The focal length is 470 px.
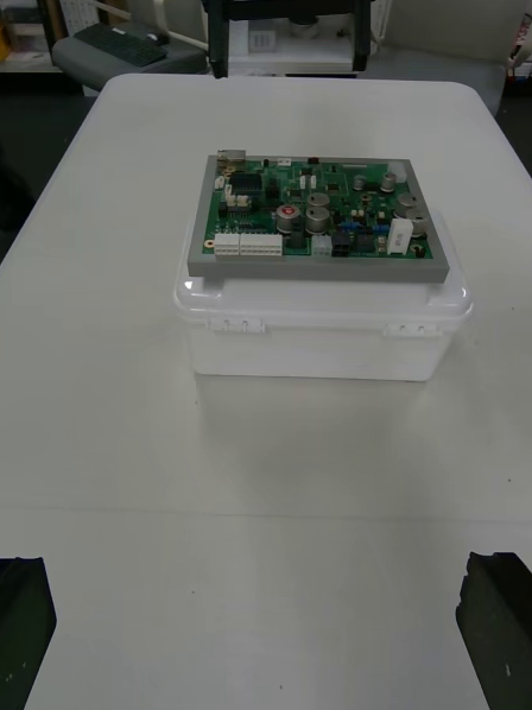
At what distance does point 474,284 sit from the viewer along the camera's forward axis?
1.814ft

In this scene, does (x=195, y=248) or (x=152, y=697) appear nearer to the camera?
(x=152, y=697)

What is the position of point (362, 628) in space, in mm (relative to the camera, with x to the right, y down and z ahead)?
(67, 190, 317)

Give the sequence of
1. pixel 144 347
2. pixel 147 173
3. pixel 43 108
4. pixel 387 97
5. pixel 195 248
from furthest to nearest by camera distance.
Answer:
1. pixel 43 108
2. pixel 387 97
3. pixel 147 173
4. pixel 144 347
5. pixel 195 248

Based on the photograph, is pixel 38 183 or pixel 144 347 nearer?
pixel 144 347

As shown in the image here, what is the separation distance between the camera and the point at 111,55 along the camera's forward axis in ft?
5.271

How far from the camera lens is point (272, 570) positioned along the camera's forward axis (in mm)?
342

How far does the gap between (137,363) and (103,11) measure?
7.224ft

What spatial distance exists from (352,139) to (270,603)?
722 mm

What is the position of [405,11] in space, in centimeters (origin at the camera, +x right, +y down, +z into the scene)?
(47.0, -116.1, 156.5)

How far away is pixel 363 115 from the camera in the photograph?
84.8 centimetres

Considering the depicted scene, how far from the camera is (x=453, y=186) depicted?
69.4 cm

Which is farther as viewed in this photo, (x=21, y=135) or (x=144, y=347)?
(x=21, y=135)

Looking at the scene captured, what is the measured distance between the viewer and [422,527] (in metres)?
0.364

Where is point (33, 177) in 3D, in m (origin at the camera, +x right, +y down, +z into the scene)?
(-0.950, -0.727, 1.903)

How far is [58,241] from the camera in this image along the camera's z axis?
1.938ft

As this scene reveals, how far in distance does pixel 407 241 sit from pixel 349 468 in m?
0.191

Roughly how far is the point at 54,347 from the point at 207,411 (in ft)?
0.594

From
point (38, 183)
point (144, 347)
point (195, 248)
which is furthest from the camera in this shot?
point (38, 183)

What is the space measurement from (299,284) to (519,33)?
5.938 feet

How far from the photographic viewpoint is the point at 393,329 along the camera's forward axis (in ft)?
1.221

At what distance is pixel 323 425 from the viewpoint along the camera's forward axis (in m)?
0.424

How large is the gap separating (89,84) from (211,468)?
5.509 feet
